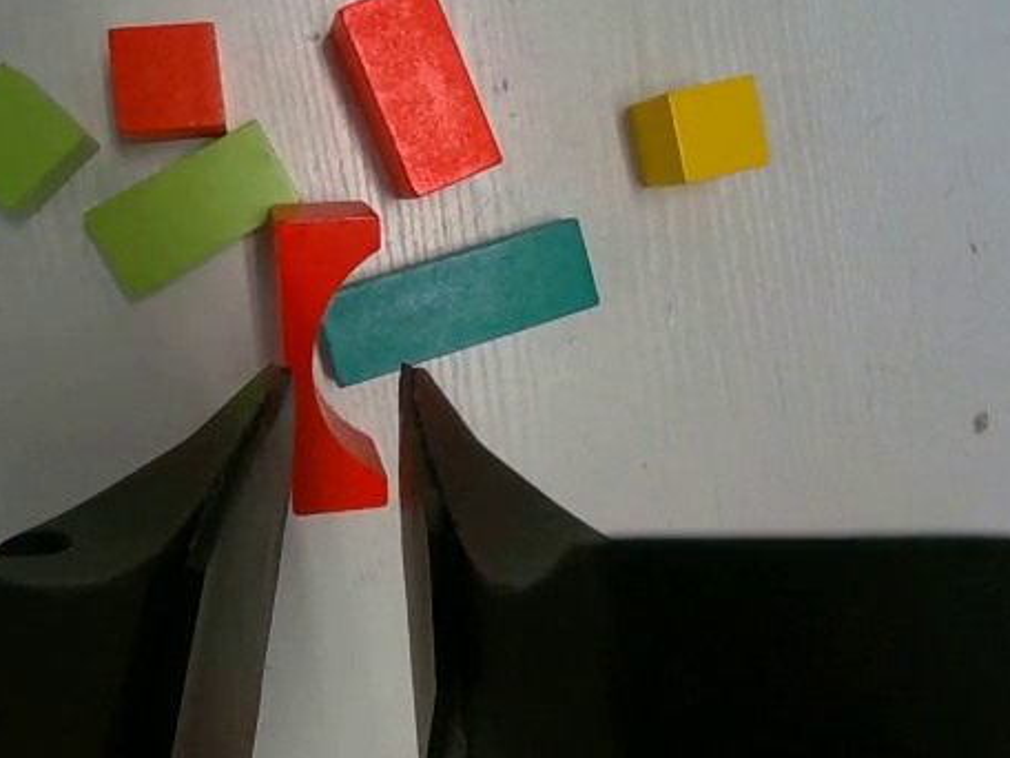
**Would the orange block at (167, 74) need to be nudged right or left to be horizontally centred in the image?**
Right.

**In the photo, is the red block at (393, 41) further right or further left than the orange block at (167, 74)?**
Right.

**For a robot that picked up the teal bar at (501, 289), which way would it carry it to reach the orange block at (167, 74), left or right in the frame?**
Left.

